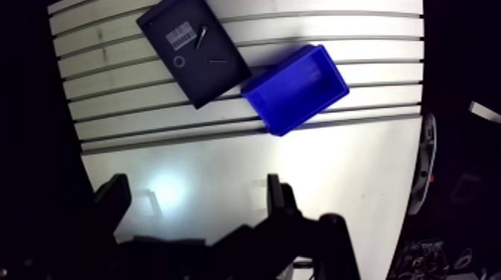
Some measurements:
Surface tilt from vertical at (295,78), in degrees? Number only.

89

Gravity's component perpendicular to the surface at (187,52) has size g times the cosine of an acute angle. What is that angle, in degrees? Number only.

2

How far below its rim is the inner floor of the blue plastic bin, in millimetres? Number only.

73

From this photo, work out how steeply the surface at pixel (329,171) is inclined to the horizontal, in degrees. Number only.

0

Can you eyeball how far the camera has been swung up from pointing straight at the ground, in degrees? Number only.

21

